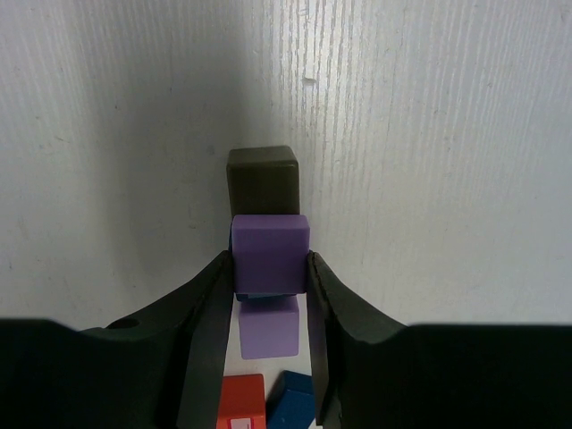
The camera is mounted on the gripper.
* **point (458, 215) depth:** 19 centimeters.
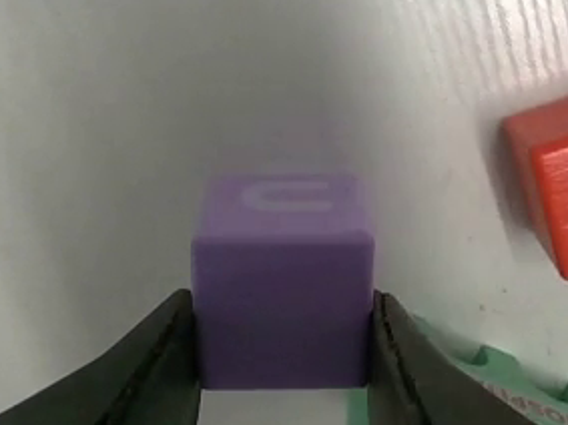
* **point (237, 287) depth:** 13 centimeters.
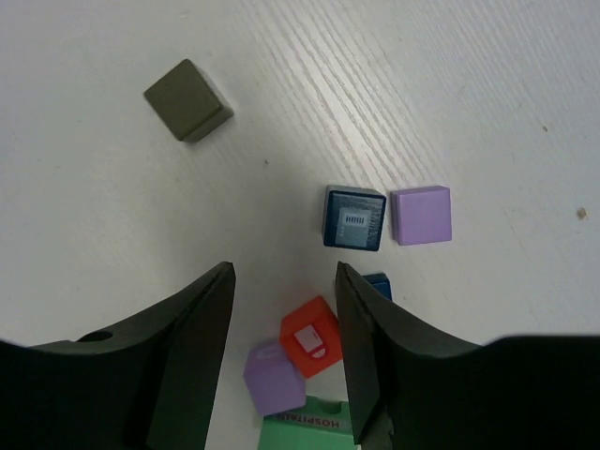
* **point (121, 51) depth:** 20 centimeters.
